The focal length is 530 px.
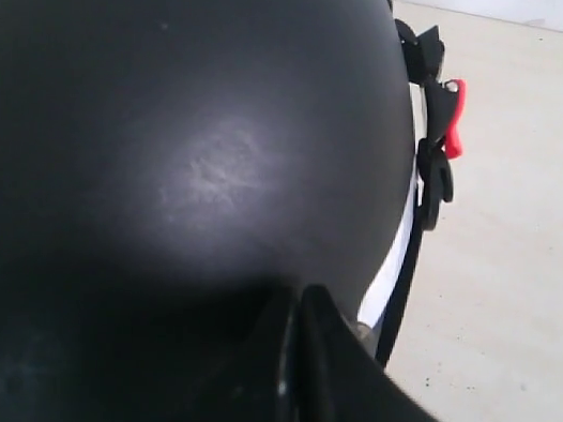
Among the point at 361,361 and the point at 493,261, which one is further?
the point at 493,261

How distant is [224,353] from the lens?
0.378 ft

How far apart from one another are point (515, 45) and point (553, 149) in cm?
13.3

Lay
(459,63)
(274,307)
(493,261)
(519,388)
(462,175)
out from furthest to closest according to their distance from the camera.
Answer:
(459,63) > (462,175) > (493,261) > (519,388) > (274,307)

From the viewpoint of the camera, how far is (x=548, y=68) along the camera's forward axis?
1.707ft

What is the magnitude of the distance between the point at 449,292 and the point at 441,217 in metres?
0.070

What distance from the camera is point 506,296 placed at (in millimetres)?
433

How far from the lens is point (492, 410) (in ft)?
1.312

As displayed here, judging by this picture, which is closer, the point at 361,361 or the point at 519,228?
the point at 361,361

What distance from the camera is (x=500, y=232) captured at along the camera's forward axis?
45.7cm

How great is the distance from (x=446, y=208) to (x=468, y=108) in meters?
0.115

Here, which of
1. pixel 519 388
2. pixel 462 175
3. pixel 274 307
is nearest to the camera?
pixel 274 307

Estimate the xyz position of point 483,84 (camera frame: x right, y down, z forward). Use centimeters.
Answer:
(20.7, -13.0, 53.1)

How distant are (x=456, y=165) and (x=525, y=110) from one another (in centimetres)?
8.9

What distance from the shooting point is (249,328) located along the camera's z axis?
11.7cm

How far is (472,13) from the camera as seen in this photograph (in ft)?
1.912

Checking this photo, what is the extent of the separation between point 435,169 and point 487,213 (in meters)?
0.297

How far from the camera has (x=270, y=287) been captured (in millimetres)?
119

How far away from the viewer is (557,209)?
1.491 ft

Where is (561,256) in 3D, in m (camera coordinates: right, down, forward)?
(0.232, 0.038, 0.436)

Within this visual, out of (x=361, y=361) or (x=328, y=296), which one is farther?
(x=328, y=296)

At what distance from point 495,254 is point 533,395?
0.372ft

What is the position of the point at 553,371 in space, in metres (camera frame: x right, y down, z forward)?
(0.205, 0.120, 0.401)
